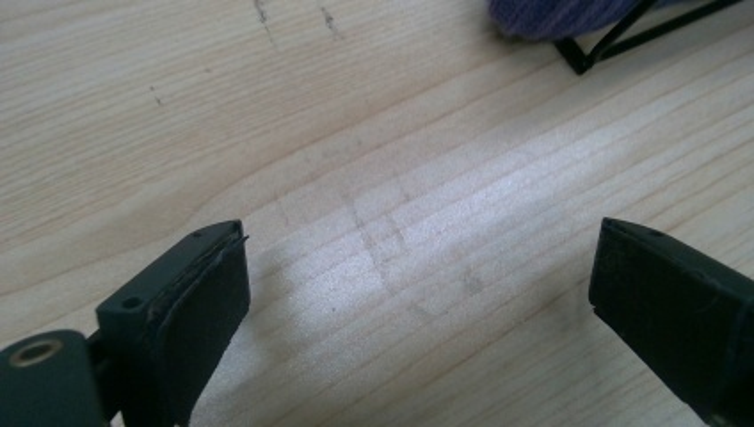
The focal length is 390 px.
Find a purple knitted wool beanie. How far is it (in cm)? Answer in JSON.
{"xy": [536, 20], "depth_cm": 11.6}
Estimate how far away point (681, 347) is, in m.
0.067
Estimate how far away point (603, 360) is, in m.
0.101
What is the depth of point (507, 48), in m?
0.132
